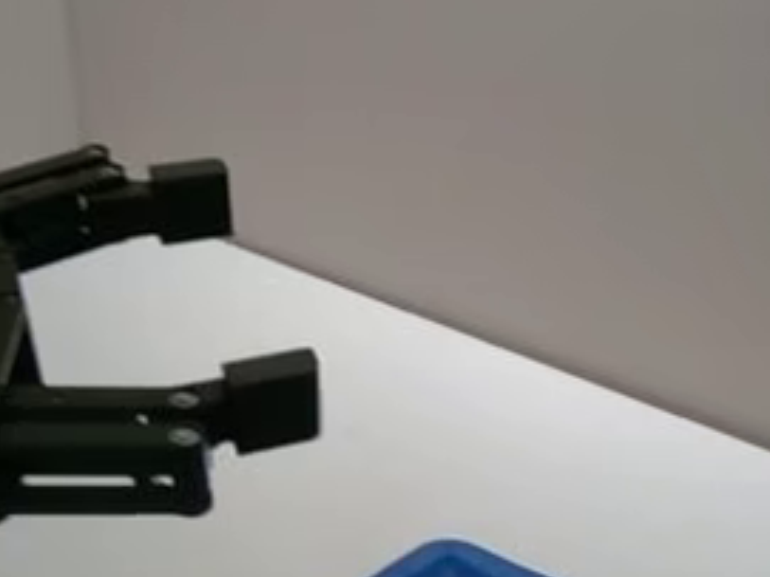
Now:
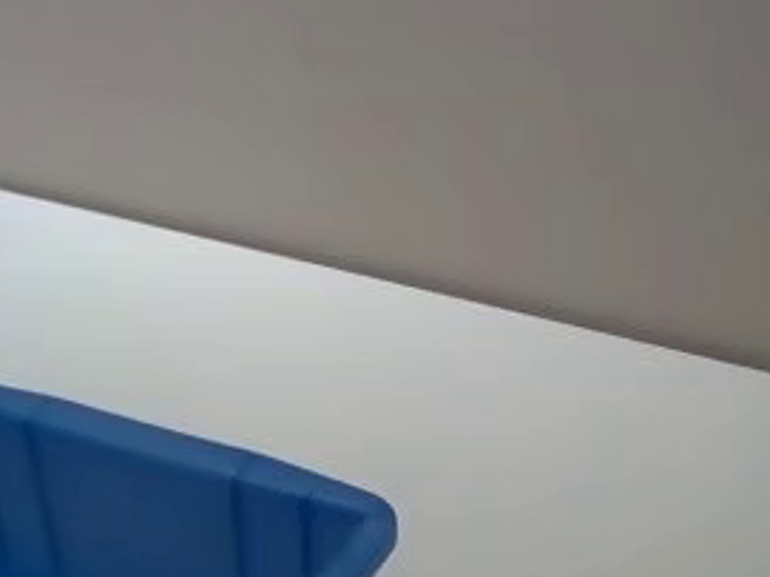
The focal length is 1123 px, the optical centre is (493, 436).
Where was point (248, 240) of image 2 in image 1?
[709, 421]
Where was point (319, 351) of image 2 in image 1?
out of view
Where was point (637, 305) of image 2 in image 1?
out of view
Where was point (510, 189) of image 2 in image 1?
out of view
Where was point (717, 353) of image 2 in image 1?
out of view
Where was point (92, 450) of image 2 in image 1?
out of view
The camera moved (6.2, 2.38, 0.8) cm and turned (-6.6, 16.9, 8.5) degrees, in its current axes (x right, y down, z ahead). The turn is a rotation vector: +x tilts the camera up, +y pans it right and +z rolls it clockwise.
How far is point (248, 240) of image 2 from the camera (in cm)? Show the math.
In image 1: (709, 421)
Lens distortion: small
Corrected for the turn = (709, 421) rotated by (6.6, -16.9, -8.5) degrees = (362, 284)
Shift in x = 362 − 248 = 114 px
Pixels from centre = 362 − 493 = -131 px
Depth = (focal length × move right − pixels from centre × move ahead) / shift = (1123 × 6.2 − (-131) × 0.8) / 114 = (6962.6 − (-104.8)) / 114 = 7067.4 / 114 = 62.0 cm
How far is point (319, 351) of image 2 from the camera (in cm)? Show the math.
In image 1: out of view, so can't triangulate
Depth ≈ 52.6 cm
